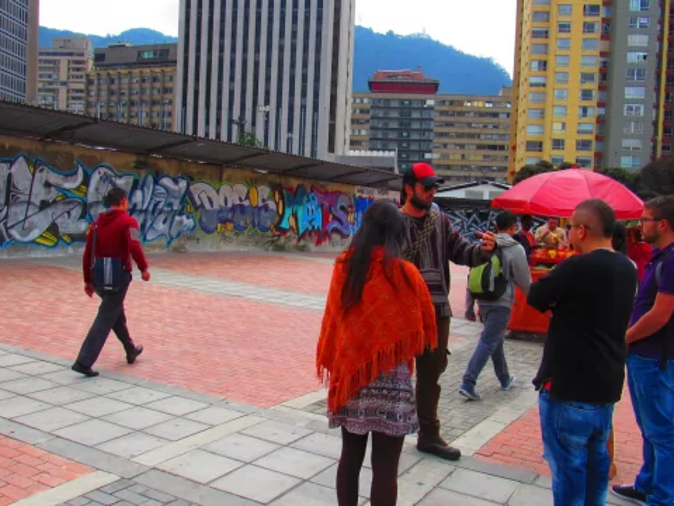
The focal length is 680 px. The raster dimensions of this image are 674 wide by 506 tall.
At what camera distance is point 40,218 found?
1411 centimetres

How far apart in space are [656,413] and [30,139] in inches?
520

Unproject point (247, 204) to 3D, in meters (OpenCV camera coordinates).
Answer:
(-2.69, -1.46, 20.41)

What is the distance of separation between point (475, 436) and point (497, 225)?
7.13ft

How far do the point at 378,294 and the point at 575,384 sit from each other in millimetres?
949

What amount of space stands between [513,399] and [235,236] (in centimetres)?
1495

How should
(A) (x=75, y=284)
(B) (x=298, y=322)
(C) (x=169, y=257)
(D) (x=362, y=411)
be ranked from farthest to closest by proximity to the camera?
(C) (x=169, y=257) > (A) (x=75, y=284) > (B) (x=298, y=322) > (D) (x=362, y=411)

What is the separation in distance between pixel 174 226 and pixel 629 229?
1253cm

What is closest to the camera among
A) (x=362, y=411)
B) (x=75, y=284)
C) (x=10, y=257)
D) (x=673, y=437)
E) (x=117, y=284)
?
(x=362, y=411)

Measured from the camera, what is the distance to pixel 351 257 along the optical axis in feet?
9.42

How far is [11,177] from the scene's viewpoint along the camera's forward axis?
44.0 ft

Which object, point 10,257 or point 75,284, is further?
point 10,257

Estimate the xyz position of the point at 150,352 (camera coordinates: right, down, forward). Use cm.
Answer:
(-190, 101, 688)

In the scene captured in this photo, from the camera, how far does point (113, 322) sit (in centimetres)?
593

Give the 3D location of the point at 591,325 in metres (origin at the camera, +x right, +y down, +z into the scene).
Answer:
(1.10, 0.31, 2.94)

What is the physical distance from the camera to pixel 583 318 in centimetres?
294

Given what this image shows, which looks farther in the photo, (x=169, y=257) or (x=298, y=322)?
(x=169, y=257)

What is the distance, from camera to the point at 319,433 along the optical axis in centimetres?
467

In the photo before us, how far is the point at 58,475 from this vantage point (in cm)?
375

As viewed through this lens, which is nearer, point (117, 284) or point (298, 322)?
point (117, 284)

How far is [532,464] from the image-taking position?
4338 mm

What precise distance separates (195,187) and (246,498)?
1540 centimetres

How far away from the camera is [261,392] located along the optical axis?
5.65 m
